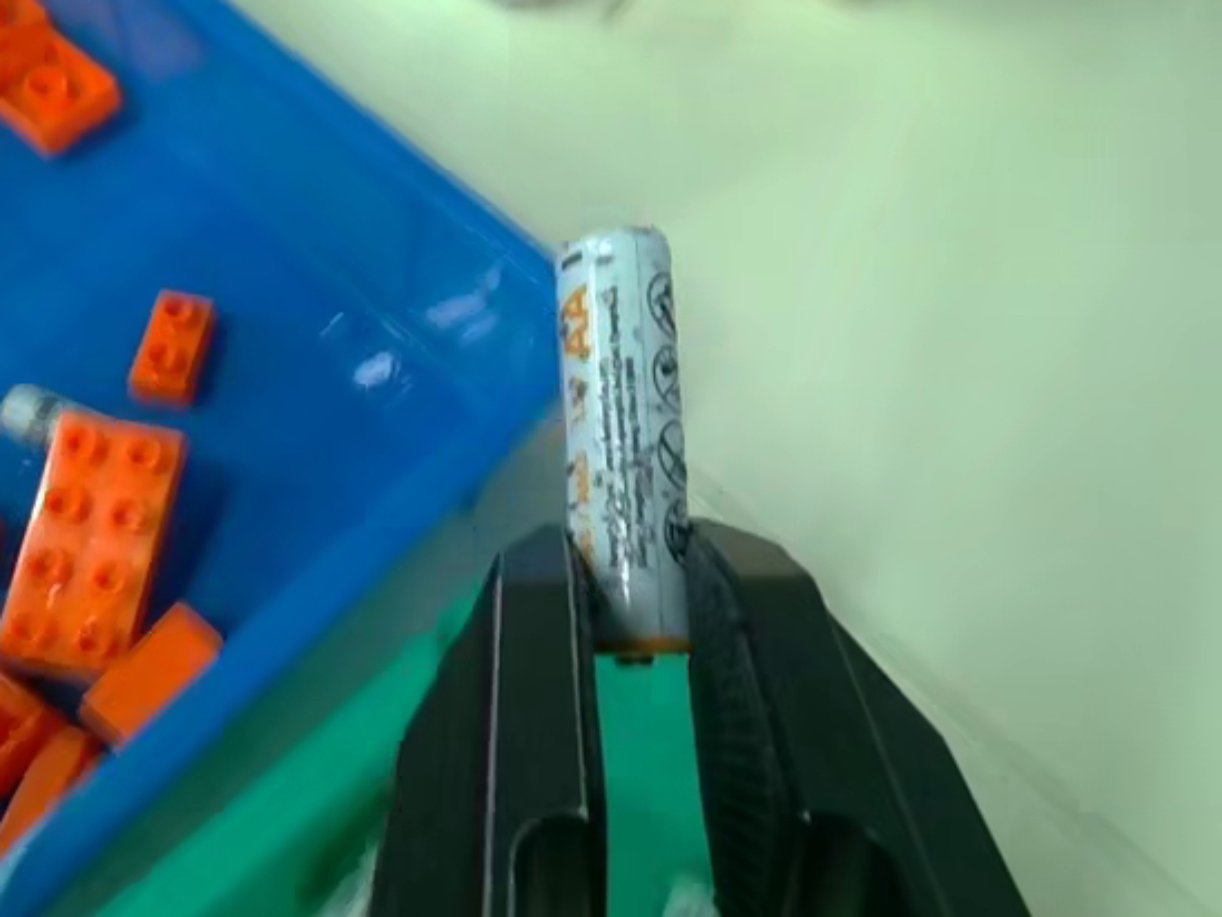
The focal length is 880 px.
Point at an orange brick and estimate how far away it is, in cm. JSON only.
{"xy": [90, 552], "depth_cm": 21.1}
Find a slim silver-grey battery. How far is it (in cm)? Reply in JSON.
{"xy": [629, 525], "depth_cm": 9.6}
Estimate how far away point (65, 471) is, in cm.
21.5
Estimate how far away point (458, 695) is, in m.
0.068
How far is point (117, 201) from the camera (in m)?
0.263
